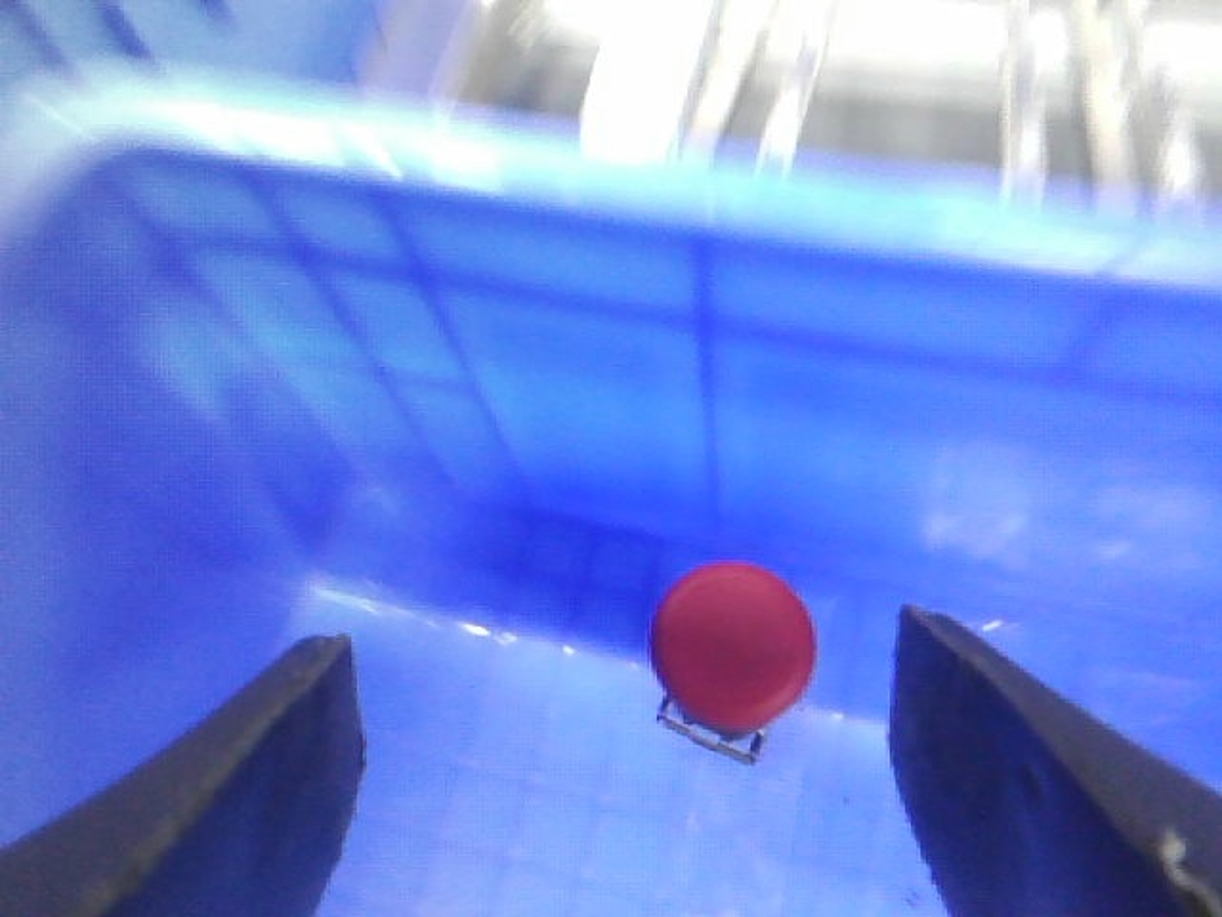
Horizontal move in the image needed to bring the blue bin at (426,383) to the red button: right.
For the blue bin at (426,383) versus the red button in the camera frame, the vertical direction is up.
